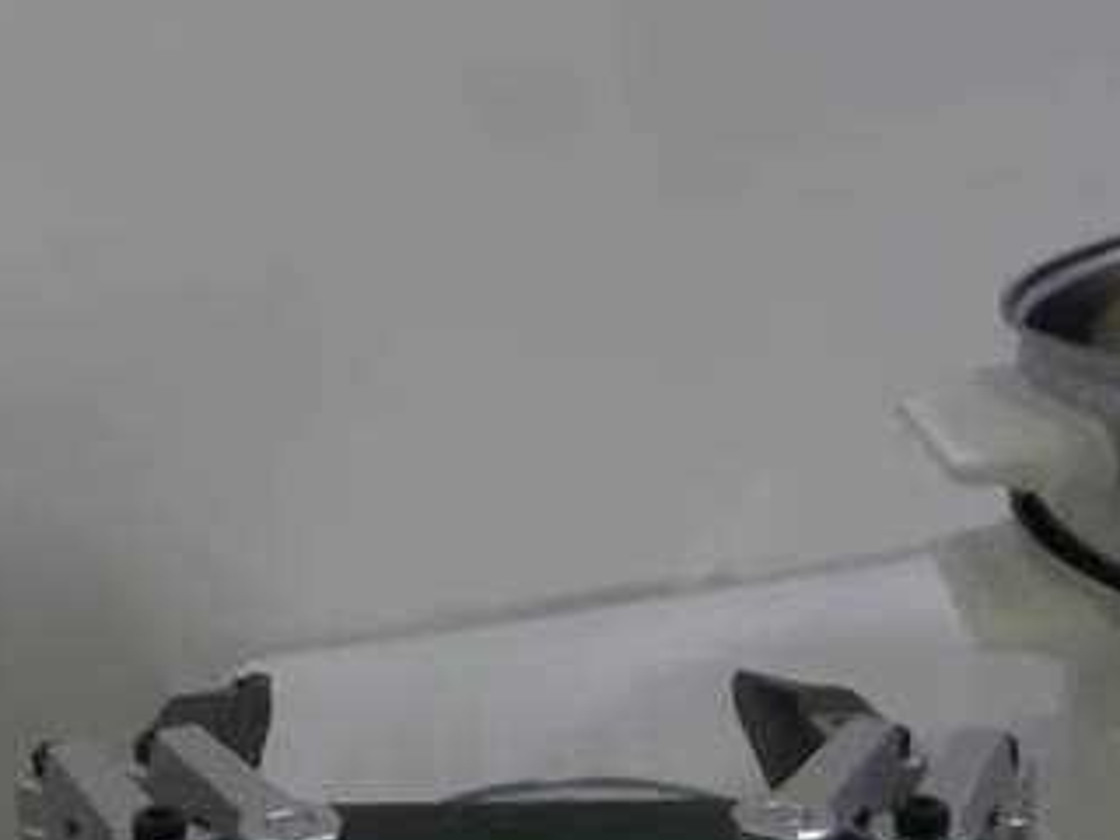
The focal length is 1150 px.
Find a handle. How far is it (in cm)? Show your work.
Pixel: (1006, 439)
Edges: (911, 430), (1104, 430)
Size in the image = 1104 - 911 = 193 px
Physical size ≈ 5.9 cm
Depth = focal length × physical size / size in the image = 1150 × 5.9 / 193 = 35.2 cm
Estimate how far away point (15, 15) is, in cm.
69.8
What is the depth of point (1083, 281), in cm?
44.5
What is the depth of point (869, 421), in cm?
70.8
